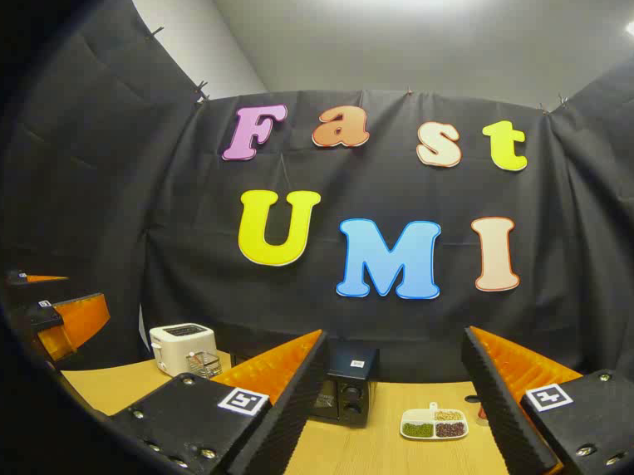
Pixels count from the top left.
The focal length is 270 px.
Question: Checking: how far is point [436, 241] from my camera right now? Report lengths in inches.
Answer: 32.7 inches

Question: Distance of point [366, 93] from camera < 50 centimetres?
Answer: no

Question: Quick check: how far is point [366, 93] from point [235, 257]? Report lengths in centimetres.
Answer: 100.4 centimetres

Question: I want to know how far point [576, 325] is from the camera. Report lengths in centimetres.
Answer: 57.2 centimetres

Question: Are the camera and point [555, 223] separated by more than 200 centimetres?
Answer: no

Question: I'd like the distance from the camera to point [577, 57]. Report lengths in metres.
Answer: 0.649 metres

